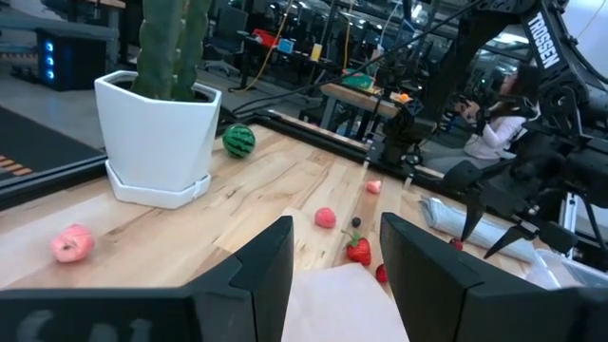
Prompt: What is the distance between the camera and the white pot @ (159, 132)?
1. 33.9 centimetres
2. 63.8 centimetres
3. 119.9 centimetres
Response: 1

Prompt: To grab the white pot @ (159, 132), do I steer left or right?
1. right
2. left
Response: 2

